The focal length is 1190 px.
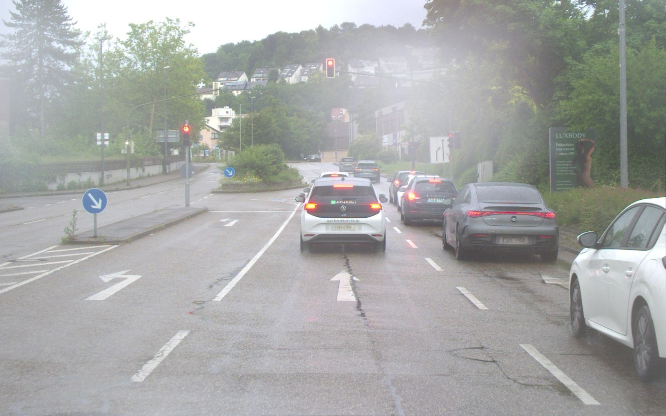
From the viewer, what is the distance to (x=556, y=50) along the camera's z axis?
128 ft

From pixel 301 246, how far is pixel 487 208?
19.5ft

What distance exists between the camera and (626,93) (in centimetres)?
3071

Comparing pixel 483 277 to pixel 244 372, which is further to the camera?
pixel 483 277

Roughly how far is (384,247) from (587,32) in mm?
16443

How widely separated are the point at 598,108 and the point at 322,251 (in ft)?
33.7

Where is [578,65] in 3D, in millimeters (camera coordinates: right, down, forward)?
(8054, -4488, 38622)

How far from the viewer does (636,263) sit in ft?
31.9

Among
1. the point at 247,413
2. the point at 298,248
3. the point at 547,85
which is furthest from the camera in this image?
the point at 547,85

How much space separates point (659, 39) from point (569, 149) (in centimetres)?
544

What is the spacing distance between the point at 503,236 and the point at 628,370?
12136 millimetres

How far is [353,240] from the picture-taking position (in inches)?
935

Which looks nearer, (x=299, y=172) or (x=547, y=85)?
(x=547, y=85)

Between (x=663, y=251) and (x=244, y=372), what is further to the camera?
(x=244, y=372)

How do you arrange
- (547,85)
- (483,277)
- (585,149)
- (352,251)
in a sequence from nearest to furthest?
(483,277) → (352,251) → (585,149) → (547,85)

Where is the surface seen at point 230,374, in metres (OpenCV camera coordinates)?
(-0.80, 1.35, 9.50)

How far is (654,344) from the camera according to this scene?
30.6 feet

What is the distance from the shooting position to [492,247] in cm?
2193

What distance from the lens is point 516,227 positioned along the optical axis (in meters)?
21.8

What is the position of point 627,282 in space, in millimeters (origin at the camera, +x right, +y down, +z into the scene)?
(2499, 657, 10001)

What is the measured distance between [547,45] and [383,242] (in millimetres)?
15540

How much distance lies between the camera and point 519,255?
21.9m

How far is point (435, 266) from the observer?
21470 millimetres
